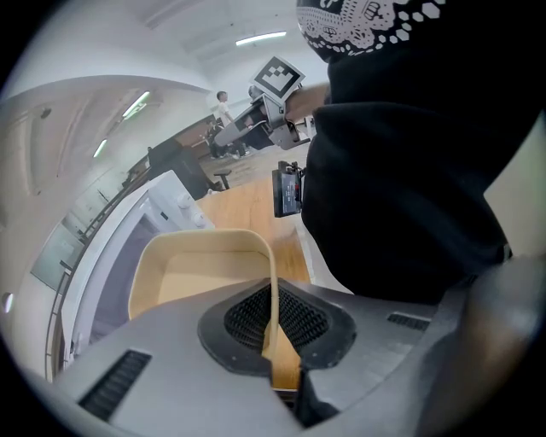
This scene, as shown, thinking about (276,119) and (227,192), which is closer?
(276,119)

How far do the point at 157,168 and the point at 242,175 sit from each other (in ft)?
5.72

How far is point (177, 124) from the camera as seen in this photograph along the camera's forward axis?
322.1 centimetres

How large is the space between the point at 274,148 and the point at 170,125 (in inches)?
148.33

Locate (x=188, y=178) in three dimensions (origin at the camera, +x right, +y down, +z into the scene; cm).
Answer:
(-82.0, -37.4, 111.6)

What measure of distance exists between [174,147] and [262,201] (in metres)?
1.13

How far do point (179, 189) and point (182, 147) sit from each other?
1.08 meters

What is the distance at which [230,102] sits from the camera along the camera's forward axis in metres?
3.32

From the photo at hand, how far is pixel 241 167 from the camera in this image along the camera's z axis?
283.4 centimetres

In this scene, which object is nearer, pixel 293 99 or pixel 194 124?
pixel 293 99

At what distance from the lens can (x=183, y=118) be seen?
10.534ft

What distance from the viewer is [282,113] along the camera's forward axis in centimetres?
17.2

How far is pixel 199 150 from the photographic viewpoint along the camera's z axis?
3.92m

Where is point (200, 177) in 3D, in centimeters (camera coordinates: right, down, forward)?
(-74.5, -40.9, 120.1)

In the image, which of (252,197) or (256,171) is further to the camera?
(256,171)

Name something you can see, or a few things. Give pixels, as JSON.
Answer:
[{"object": "container", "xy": [206, 274]}]

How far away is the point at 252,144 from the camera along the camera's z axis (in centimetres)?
25.5

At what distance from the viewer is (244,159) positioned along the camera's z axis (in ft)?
10.38
